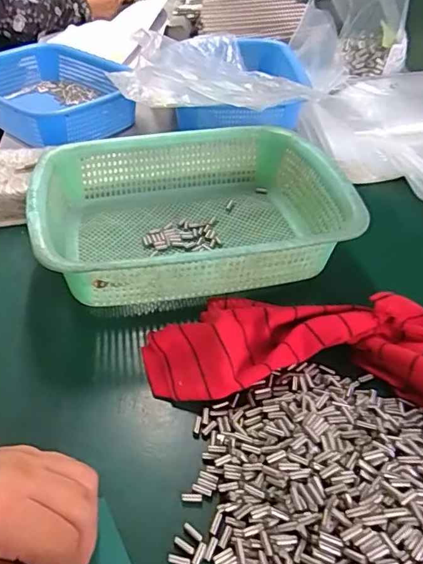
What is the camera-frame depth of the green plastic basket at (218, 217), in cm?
48.3
